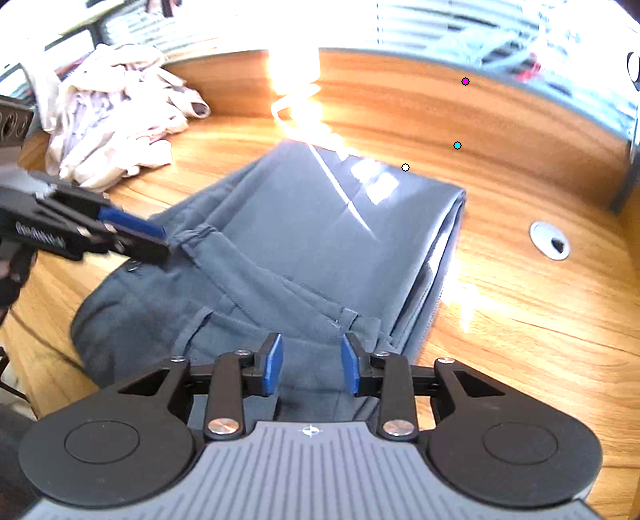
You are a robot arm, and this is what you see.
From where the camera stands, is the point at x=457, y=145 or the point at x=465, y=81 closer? The point at x=465, y=81 is closest.
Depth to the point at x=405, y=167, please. 354 millimeters or so.
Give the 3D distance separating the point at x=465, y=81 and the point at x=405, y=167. About 155 millimeters apart.
